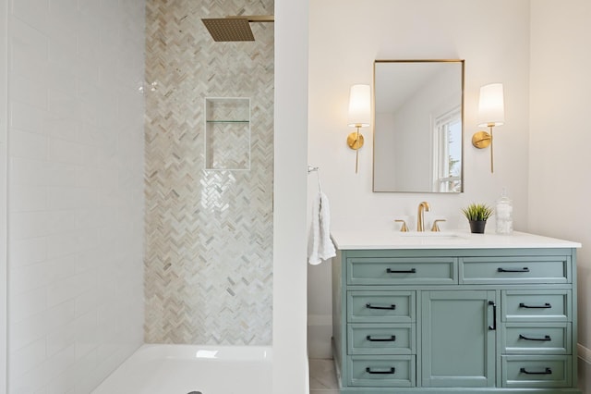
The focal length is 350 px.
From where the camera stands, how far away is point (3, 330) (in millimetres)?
1308

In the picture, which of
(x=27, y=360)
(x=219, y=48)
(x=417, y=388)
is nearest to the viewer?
(x=27, y=360)

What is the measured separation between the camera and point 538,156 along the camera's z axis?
8.11 ft

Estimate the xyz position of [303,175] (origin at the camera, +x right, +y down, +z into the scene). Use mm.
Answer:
(33, -90, 1453)

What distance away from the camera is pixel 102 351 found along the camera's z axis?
195 cm

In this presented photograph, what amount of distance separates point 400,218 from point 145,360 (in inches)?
78.2

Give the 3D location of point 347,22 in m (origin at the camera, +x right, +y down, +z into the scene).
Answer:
(0.38, -1.26, 2.53)

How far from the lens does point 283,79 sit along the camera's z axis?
4.71ft

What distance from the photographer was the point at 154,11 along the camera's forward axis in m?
2.34

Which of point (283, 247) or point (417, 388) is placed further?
point (417, 388)

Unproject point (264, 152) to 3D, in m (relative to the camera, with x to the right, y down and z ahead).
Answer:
(-0.21, -0.30, 2.37)

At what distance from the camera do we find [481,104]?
247cm

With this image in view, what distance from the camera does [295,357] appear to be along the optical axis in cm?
148

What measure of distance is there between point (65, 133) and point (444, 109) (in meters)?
2.37

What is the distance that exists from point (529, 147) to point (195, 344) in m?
2.77

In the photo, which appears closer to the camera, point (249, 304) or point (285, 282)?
point (285, 282)

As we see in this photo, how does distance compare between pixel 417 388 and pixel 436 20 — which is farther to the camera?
pixel 436 20

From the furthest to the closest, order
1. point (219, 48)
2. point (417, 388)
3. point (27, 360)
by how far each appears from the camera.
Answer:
point (219, 48), point (417, 388), point (27, 360)

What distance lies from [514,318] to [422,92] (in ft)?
5.18

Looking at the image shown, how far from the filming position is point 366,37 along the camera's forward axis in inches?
99.9

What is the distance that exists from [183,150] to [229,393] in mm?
1520

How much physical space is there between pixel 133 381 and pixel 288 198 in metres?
1.52

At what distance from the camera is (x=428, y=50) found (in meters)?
2.55
